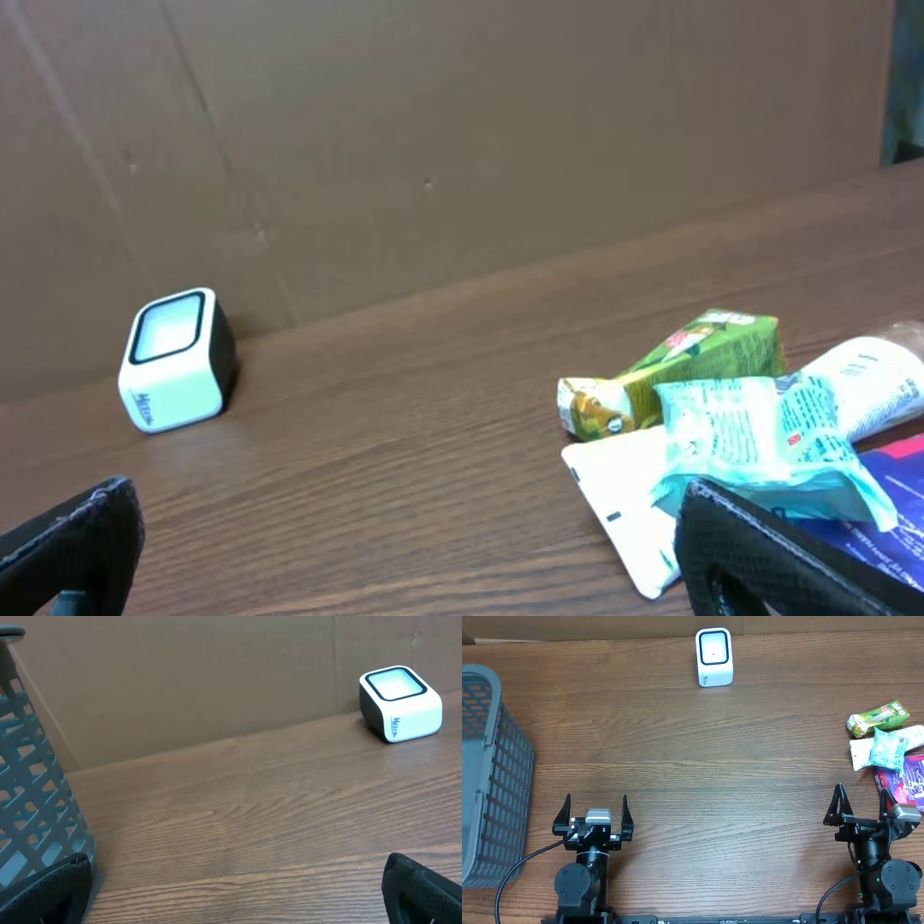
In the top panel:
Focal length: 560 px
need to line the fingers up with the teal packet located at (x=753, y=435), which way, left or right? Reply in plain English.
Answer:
Right, as far as I can tell.
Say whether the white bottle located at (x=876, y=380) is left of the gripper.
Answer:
No
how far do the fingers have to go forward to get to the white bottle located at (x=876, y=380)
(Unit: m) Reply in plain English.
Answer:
About 0.158 meters.
